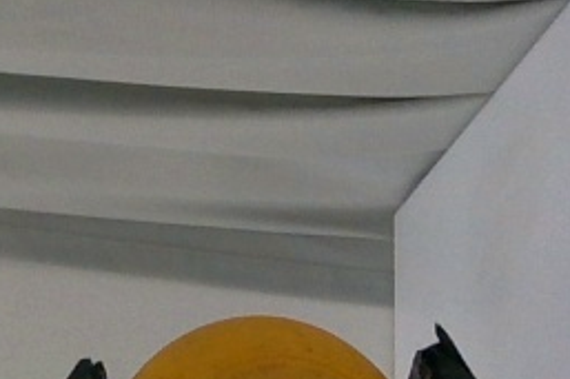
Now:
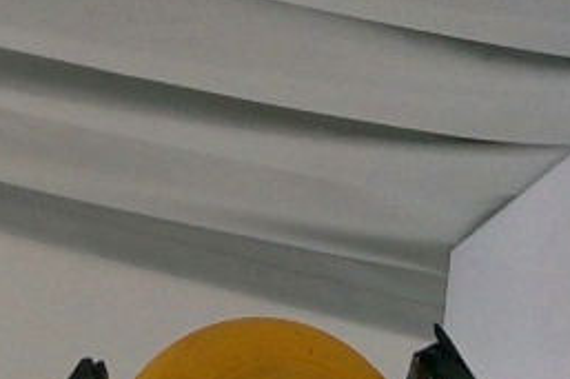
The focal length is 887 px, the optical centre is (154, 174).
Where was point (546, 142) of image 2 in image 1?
[464, 92]
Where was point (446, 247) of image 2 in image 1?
[389, 211]
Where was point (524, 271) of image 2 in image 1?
[459, 224]
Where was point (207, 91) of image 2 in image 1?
[113, 81]
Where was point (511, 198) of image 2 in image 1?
[441, 153]
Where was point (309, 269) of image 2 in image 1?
[256, 249]
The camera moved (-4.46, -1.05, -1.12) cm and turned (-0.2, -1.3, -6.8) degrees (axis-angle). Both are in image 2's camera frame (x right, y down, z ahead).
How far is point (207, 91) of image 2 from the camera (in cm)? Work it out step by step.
In image 1: (113, 81)
Lens distortion: small
With the camera's turn undone = (113, 81) rotated by (0.2, 1.3, 6.8) degrees = (145, 75)
Shift in x = 145 − 207 = -62 px
Pixels from centre = 145 − 154 = -9 px
Depth = (focal length × move right − pixels from centre × move ahead) / shift = (887 × (-4.46) − (-9) × (-1.12)) / (-62) = (-3956.02 − 10.08) / (-62) = -3966.1 / (-62) = 64.0 cm
